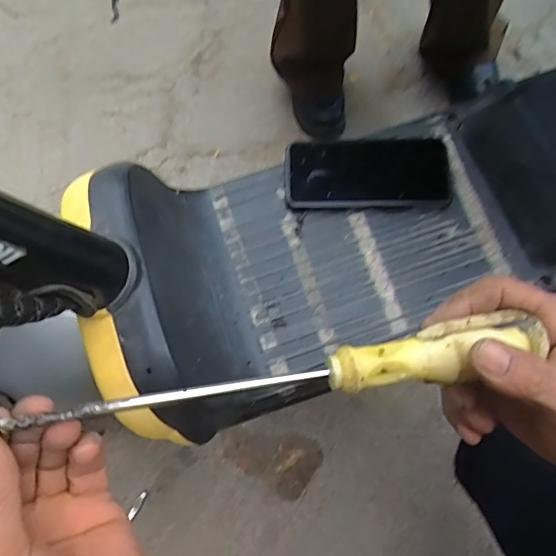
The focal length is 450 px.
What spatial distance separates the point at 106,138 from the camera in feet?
2.885

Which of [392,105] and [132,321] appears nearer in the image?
[132,321]

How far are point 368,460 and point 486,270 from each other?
0.385m

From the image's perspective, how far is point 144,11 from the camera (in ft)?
3.183

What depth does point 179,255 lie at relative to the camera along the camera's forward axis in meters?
0.398

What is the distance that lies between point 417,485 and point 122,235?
584 millimetres

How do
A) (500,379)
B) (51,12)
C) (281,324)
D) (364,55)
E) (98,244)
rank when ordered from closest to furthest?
(500,379) → (98,244) → (281,324) → (364,55) → (51,12)

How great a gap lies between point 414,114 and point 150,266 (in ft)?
2.372

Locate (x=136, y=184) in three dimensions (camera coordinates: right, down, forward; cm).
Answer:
(-11.5, -7.6, 36.2)

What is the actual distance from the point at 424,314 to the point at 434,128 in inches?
8.04

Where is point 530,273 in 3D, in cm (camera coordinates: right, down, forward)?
(24.4, -0.4, 43.1)

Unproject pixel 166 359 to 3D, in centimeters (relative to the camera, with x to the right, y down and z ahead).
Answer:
(-7.7, 5.7, 31.0)

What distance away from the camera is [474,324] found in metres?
0.224

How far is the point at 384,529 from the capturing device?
0.662m

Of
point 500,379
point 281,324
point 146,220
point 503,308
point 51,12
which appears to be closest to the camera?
point 500,379

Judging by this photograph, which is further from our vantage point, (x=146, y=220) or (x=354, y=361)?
(x=146, y=220)

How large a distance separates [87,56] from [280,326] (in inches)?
32.83

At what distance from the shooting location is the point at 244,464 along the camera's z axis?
683mm

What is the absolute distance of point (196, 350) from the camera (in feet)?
1.158

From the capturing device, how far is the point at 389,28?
0.919m

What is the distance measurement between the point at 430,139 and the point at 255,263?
22.5 cm

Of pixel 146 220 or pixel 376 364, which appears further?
pixel 146 220

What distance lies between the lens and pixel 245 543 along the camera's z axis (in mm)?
658
